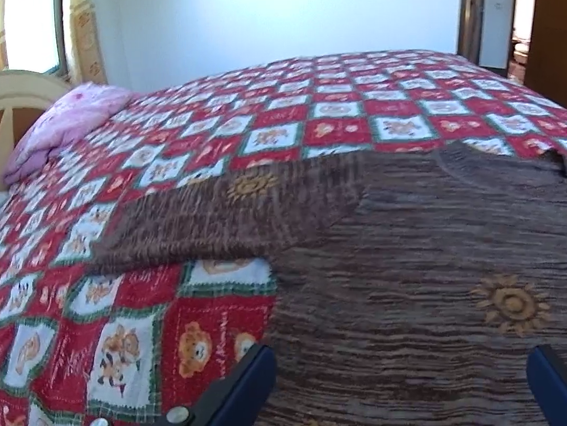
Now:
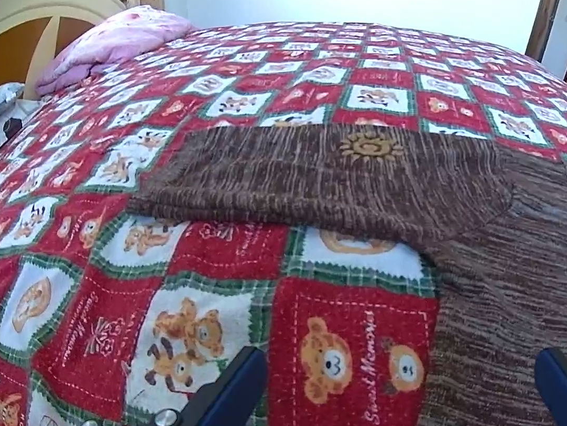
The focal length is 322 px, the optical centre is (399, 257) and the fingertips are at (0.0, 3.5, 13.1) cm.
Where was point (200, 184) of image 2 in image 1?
[131, 244]
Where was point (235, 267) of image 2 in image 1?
[149, 299]
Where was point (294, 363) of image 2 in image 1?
[175, 353]
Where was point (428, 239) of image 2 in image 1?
[271, 250]
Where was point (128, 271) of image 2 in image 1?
[88, 317]
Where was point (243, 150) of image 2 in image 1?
[161, 211]
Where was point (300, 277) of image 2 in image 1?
[184, 296]
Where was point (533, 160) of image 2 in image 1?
[400, 157]
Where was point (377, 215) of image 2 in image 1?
[237, 241]
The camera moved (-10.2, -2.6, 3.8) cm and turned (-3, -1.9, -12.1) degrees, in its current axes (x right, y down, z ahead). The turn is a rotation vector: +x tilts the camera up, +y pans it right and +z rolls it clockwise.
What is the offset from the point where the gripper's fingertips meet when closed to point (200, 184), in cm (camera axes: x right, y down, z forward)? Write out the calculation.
Same point in image 1: (131, 244)
Lens distortion: too large to triangulate
Depth by eye: about 21.9 cm
Right of the camera: about -16.1 cm
Down from the camera: about -5.9 cm
Offset = (right, down, depth) - fingertips = (-16.1, -5.9, 21.9) - (0.0, 3.5, 13.1) = (-16.1, -9.4, 8.8) cm
Between the fingers? no
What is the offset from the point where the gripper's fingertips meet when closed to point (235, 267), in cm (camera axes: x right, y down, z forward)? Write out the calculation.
Same point in image 1: (149, 299)
Lens distortion: too large to triangulate
Depth by eye: about 17.1 cm
Right of the camera: about -9.6 cm
Down from the camera: about 0.6 cm
Offset = (right, down, depth) - fingertips = (-9.6, 0.6, 17.1) - (0.0, 3.5, 13.1) = (-9.6, -2.9, 4.0) cm
Between the fingers? no
